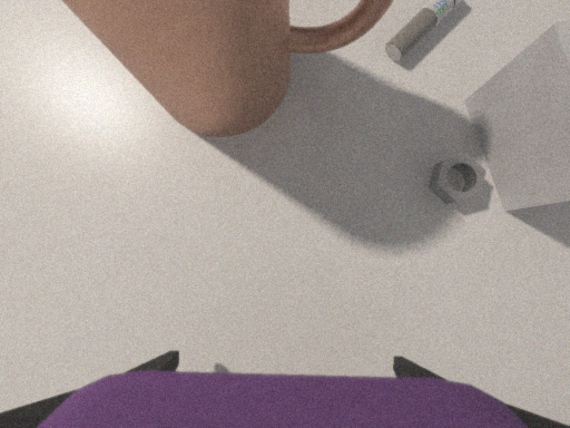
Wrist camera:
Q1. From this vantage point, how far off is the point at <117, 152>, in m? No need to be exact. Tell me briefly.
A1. The camera is separated from the point at <117, 152> by 0.16 metres.

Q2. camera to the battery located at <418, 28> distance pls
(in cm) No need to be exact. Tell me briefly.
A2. The battery located at <418, 28> appears at a camera distance of 15 centimetres.

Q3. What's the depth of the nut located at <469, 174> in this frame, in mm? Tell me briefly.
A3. The estimated depth of the nut located at <469, 174> from the camera is 152 millimetres.

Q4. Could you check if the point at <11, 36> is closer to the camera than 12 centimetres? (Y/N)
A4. N

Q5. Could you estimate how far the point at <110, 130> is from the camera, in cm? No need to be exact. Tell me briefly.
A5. From where the picture was taken, the point at <110, 130> is about 16 centimetres away.

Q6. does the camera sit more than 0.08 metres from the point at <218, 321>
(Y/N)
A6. Y

